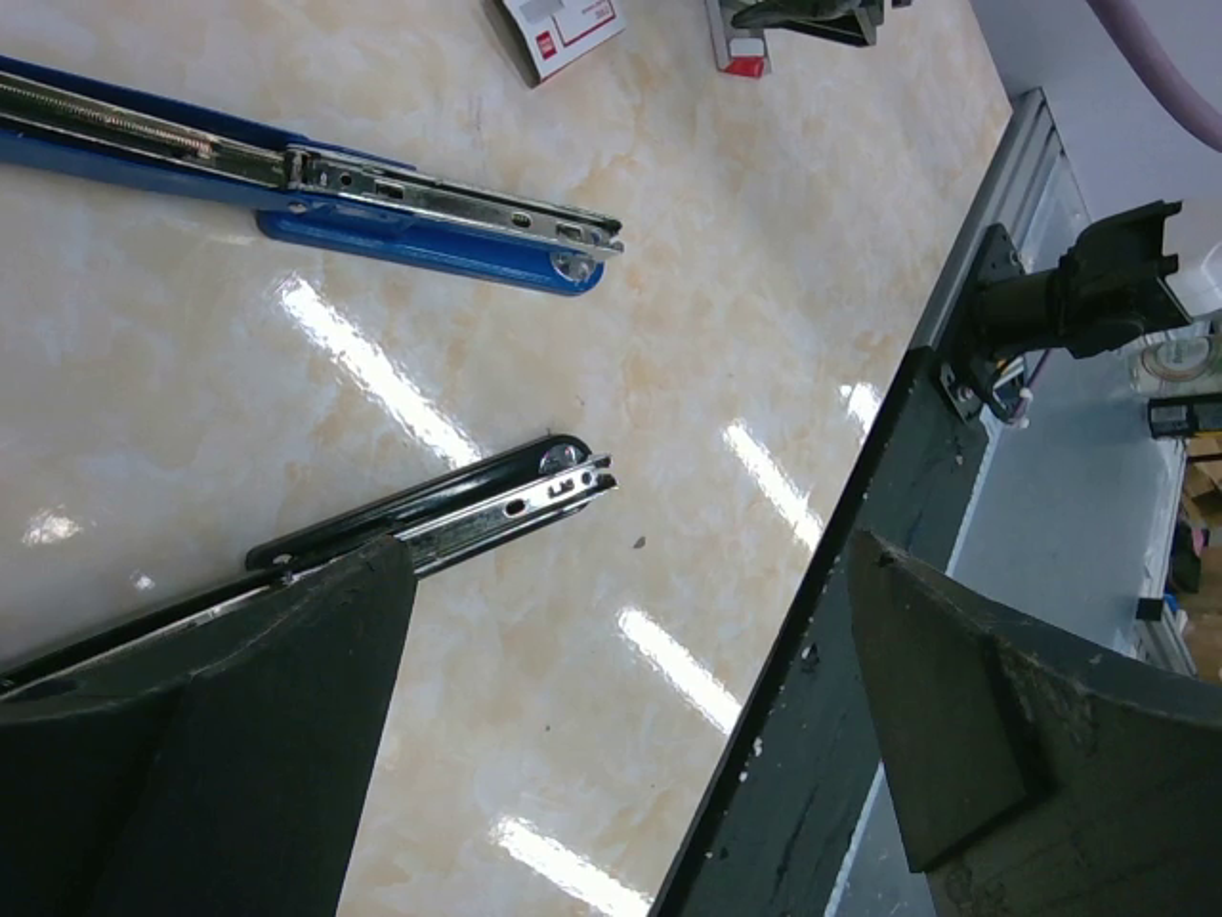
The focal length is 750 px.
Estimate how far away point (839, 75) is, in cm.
51.5
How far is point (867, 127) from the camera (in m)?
0.54
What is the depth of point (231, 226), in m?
0.26
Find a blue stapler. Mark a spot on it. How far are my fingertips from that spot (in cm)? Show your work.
Where the fingertips would meet: pixel (625, 556), depth: about 14.9 cm
Blue stapler: pixel (312, 191), depth: about 24.8 cm
Forward = object depth - fingertip depth = 24.8 - 14.9 = 9.9 cm
Right of the fingertips: about -10.4 cm
Down from the fingertips: about -10.9 cm
Distance = sqrt(forward^2 + right^2 + down^2) = sqrt(9.9^2 + (-10.4)^2 + (-10.9)^2) = 18.0 cm
